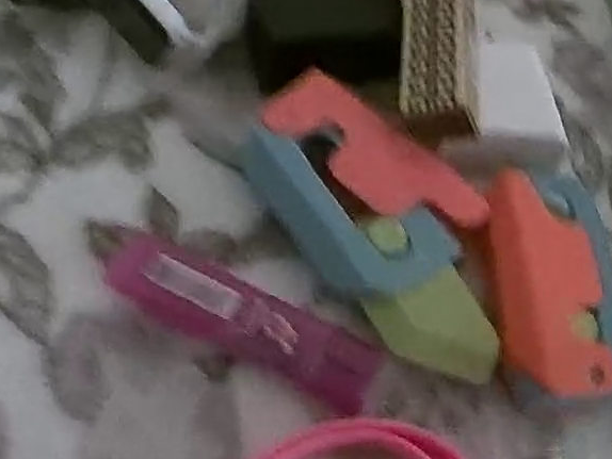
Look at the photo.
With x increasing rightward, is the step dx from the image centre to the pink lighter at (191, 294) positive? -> no
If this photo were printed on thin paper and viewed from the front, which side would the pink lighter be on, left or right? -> left
